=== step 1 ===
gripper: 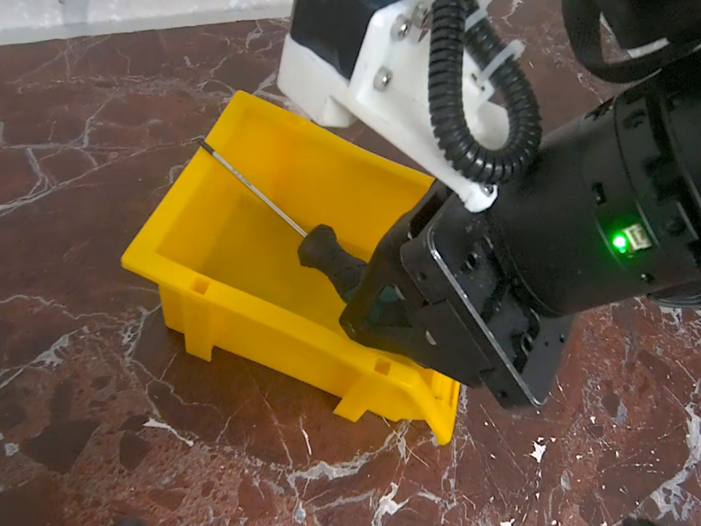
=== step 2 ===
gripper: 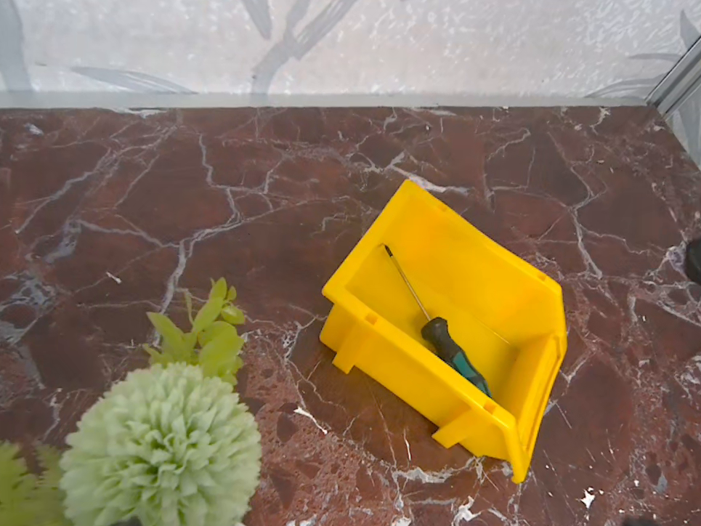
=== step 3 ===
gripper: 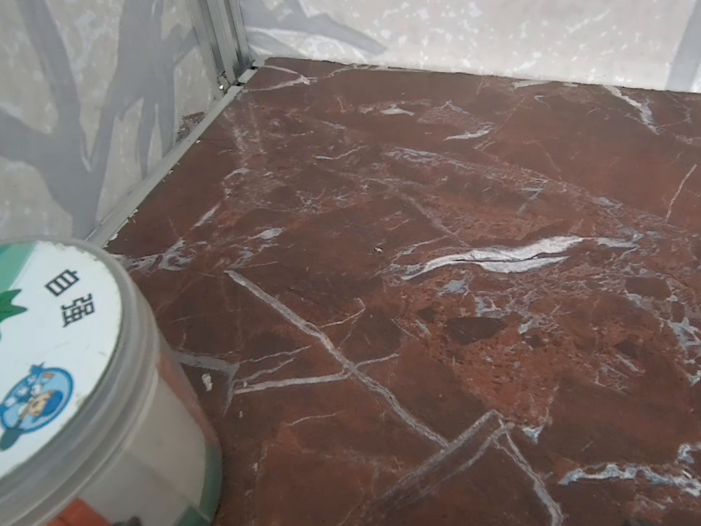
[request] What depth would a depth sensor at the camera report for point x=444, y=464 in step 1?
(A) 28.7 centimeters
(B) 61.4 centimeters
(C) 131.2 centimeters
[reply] A
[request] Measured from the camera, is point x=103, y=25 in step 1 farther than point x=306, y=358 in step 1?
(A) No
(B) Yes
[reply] B
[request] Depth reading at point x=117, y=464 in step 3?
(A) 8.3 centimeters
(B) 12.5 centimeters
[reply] B
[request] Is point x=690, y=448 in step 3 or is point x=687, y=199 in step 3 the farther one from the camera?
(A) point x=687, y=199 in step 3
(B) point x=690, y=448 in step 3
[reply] A
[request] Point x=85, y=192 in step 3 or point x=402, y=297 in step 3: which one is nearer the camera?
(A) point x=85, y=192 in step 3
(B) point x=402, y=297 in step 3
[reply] B
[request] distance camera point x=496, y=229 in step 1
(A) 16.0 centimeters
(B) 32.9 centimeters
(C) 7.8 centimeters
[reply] A
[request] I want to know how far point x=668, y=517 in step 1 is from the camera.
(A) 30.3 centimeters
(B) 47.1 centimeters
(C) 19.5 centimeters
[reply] A
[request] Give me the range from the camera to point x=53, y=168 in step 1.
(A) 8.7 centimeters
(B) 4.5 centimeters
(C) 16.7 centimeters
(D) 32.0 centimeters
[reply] D
